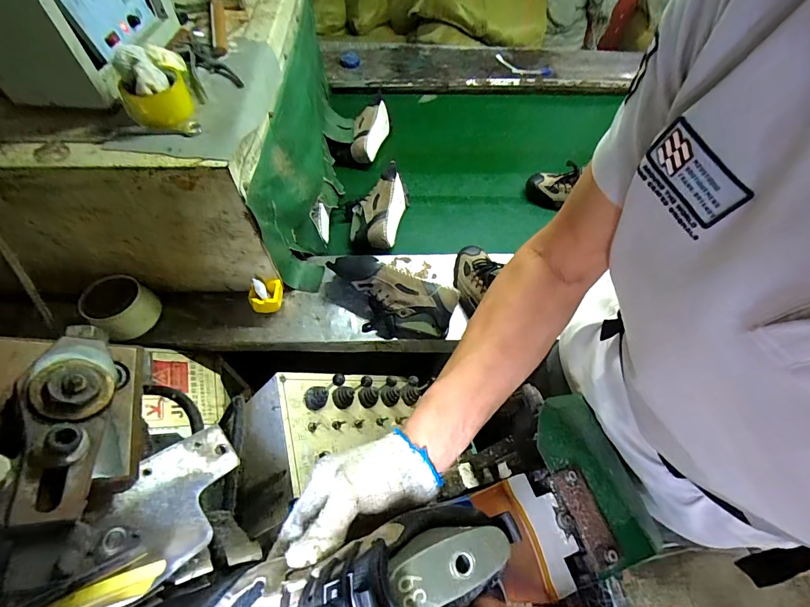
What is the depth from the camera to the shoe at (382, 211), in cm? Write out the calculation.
Edges: (392, 161), (360, 248)
Actual span across the view ≈ 24.8 cm
Span in the image = √((392 - 360)² + (248 - 161)²) = 93 px
Focal length ≈ 380 px
Distance = focal length × actual span / span in the image = 380 × 24.8 / 93 = 101.3 cm
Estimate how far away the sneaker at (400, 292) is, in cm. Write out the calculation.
Edges: (325, 264), (452, 315)
Actual span across the view ≈ 29.2 cm
Span in the image = √((452 - 325)² + (315 - 264)²) = 137 px
Distance = focal length × actual span / span in the image = 380 × 29.2 / 137 = 81.0 cm
